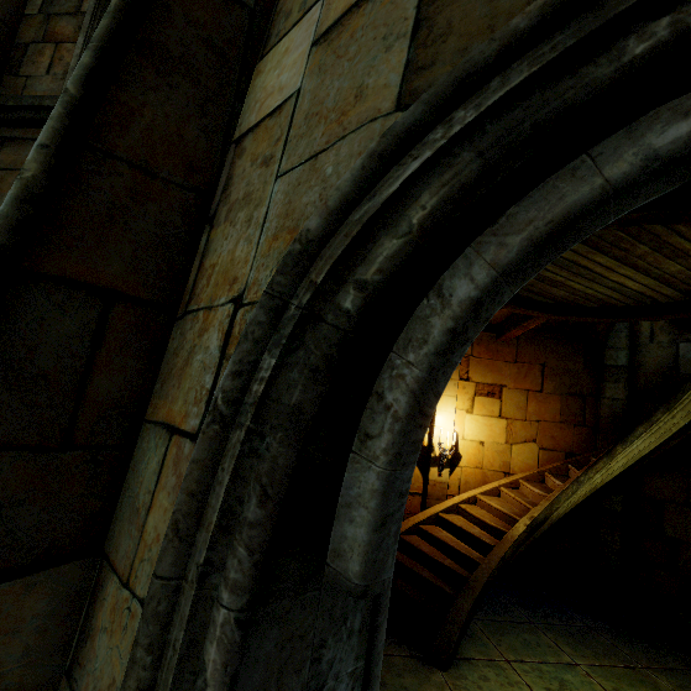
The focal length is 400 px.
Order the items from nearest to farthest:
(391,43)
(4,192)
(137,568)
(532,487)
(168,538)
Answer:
(168,538) → (391,43) → (137,568) → (4,192) → (532,487)

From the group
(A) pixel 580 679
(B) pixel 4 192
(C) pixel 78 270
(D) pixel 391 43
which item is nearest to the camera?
(D) pixel 391 43

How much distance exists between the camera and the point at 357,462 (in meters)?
1.03

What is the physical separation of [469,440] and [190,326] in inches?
328

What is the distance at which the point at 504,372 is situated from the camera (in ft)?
29.8

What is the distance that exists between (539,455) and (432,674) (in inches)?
202

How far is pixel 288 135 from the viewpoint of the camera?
4.64 feet

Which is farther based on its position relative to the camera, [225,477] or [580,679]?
[580,679]

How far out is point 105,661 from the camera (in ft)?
3.97

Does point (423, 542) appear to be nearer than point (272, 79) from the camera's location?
No

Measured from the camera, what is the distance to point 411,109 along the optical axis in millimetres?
824

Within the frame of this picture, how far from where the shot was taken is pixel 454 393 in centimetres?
879

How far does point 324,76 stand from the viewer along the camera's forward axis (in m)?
1.34

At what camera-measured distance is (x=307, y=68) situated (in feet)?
4.84

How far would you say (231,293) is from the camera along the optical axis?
4.44 ft

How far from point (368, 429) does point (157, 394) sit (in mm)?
971

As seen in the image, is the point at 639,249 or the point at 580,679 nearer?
the point at 639,249

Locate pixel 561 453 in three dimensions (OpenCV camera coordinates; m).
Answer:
(4.76, 2.37, 8.50)

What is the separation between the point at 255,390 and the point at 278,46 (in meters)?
1.69

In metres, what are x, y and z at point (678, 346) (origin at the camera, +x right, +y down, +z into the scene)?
(6.75, 0.03, 7.74)

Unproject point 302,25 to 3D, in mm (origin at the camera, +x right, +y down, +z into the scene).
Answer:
(-177, -1332, 1654)

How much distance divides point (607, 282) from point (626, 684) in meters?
5.58

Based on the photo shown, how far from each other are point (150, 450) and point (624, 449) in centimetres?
673
